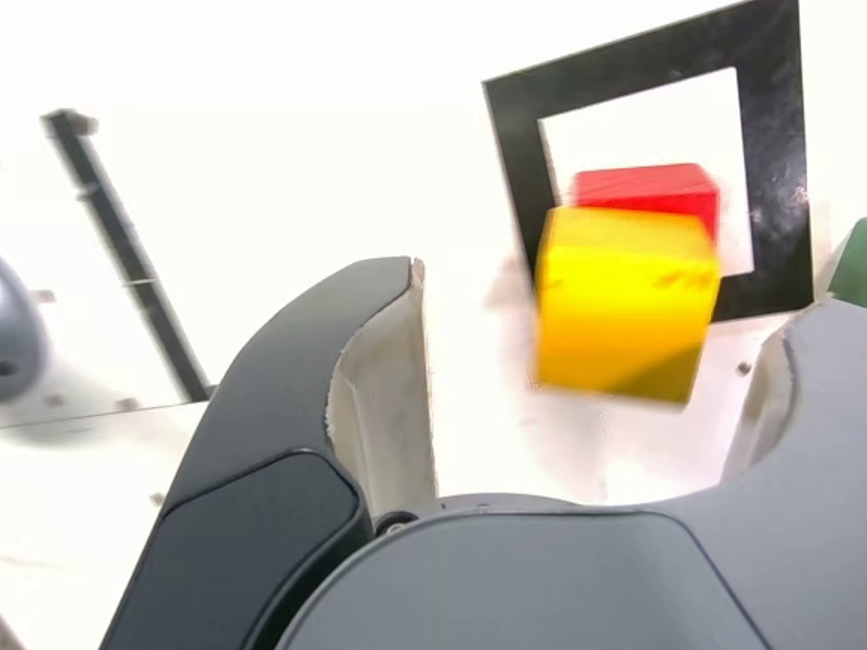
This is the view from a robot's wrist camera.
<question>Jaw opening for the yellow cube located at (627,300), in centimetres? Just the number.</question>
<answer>4</answer>
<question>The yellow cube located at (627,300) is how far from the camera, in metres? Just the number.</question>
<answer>0.14</answer>
